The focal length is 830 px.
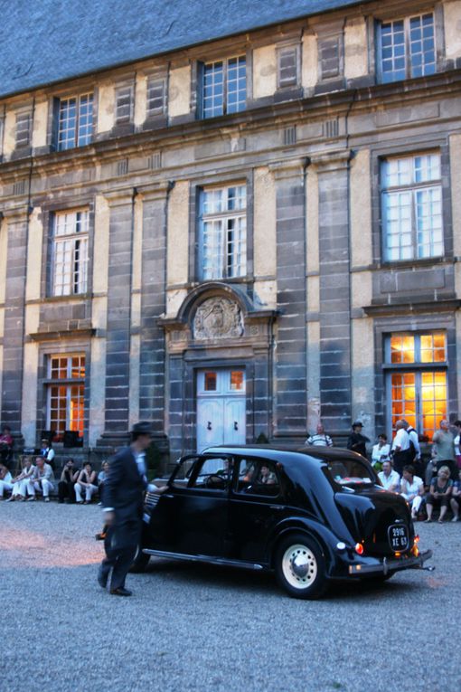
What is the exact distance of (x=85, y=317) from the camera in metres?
21.6

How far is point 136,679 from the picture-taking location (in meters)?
5.30

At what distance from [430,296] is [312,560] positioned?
1050 cm

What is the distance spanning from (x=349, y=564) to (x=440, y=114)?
1279cm

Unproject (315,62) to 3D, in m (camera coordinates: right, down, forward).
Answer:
(1.98, -6.57, 19.34)

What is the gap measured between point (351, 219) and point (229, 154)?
12.1 feet

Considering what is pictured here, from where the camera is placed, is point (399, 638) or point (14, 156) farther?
point (14, 156)

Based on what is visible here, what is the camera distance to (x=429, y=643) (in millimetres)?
6207

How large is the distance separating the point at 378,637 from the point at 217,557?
2697 mm

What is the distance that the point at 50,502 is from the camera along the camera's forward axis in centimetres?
1883

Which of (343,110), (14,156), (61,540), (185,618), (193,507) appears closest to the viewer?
(185,618)

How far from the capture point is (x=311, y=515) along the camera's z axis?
26.9ft

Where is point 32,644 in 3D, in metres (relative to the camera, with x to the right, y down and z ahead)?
(-1.47, 2.23, 6.21)

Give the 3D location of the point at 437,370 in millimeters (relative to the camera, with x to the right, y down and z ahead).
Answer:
(4310, 509, 17375)

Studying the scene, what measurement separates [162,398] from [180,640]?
45.7 feet

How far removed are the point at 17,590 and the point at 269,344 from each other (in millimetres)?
11129

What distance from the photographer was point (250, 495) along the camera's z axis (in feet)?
28.8

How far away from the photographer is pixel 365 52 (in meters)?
18.8

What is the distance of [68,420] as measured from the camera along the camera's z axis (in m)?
21.8

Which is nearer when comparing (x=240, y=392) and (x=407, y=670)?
(x=407, y=670)

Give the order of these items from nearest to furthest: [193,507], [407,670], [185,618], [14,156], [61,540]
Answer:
[407,670]
[185,618]
[193,507]
[61,540]
[14,156]

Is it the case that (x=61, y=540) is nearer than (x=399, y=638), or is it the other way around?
(x=399, y=638)

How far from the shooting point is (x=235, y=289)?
1933 centimetres
